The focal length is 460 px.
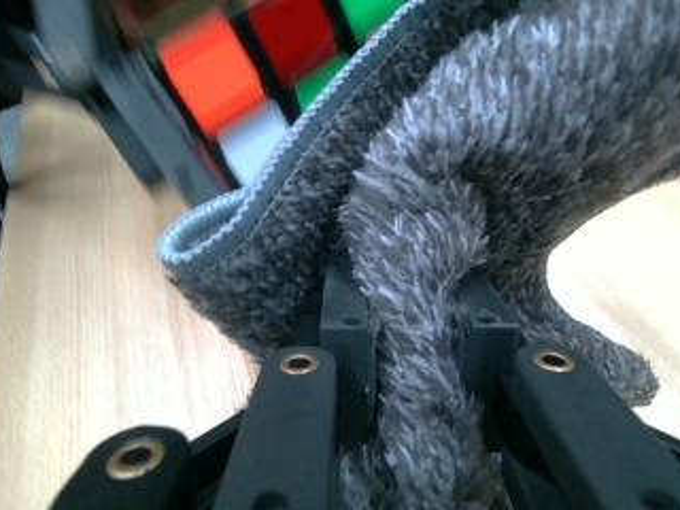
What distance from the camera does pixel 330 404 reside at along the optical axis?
6.1cm

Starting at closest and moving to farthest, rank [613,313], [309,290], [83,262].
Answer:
[309,290] < [613,313] < [83,262]

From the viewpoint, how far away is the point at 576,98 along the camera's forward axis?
77 mm

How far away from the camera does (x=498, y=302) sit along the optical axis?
0.263 ft

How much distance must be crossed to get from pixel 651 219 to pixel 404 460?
216 mm

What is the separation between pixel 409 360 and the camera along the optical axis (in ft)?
0.252

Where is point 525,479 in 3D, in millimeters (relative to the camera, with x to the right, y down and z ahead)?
(25, 30, 61)

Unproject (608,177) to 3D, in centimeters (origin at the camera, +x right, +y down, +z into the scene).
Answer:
(5.1, -1.5, 8.6)

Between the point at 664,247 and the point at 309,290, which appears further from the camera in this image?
the point at 664,247

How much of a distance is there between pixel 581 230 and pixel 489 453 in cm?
18.1

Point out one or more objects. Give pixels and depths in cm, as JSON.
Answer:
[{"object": "grey fluffy cloth", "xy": [504, 181], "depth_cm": 8.4}]

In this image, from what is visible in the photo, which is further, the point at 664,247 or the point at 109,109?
the point at 664,247

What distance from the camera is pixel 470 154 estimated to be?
0.267 feet

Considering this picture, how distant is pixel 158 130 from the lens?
0.107 metres

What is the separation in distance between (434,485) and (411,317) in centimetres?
2.7

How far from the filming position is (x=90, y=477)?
5.5cm

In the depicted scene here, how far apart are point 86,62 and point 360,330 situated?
0.269 ft

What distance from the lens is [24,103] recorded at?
13.80 inches
